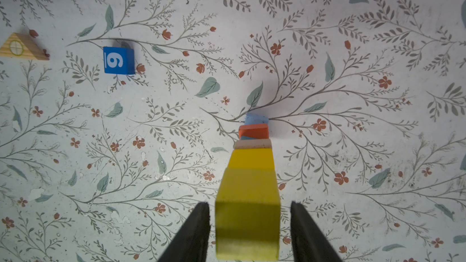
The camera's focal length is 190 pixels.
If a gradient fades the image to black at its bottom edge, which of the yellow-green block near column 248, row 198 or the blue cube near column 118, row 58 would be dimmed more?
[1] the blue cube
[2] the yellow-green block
[2]

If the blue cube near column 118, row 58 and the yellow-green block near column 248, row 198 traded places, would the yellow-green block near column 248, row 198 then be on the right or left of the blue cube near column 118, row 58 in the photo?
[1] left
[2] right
[1]

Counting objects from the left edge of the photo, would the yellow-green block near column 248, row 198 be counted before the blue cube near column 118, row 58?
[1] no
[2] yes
[1]

